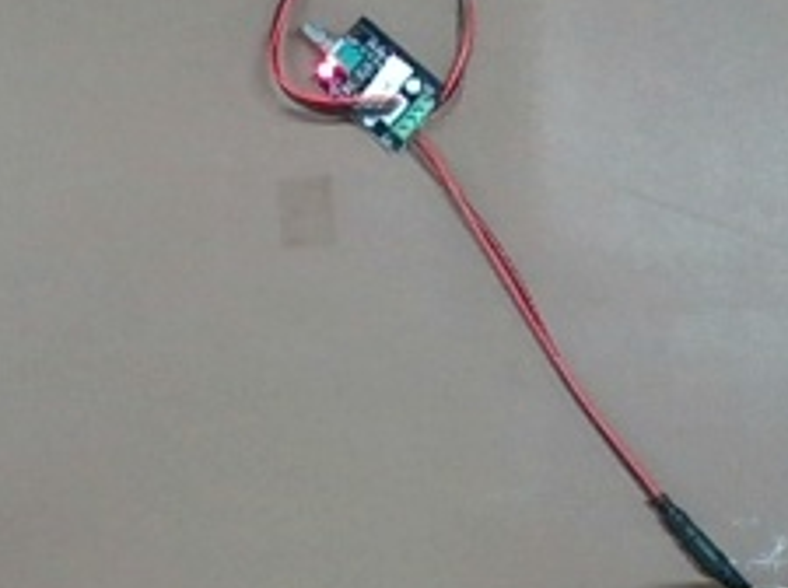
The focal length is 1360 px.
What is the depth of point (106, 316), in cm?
59.6
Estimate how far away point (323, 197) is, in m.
0.592
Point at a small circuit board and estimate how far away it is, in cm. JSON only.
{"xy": [358, 64], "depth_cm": 57.6}
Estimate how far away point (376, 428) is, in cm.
60.5
